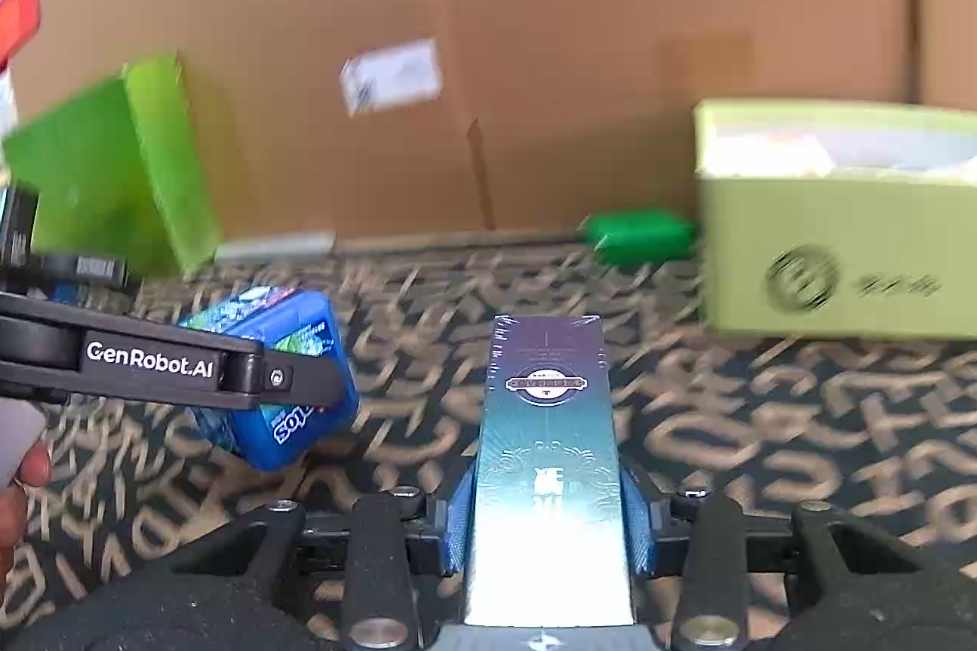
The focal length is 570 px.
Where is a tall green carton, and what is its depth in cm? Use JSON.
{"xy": [112, 168], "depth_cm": 39.1}
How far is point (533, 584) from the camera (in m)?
0.09
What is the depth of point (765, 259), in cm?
25.3
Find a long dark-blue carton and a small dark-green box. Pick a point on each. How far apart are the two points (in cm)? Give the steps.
Long dark-blue carton: pixel (548, 464), depth ≈ 11.1 cm
Small dark-green box: pixel (637, 234), depth ≈ 36.1 cm
Offset across the image ≈ 10.9 cm
Depth offset = 36.1 - 11.1 = 25.0 cm
Distance = sqrt(offset across the image^2 + depth offset^2) = sqrt(10.9^2 + 25.0^2) = 27.3 cm
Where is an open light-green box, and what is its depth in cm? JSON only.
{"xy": [912, 229], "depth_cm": 22.3}
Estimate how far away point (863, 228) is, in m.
0.23
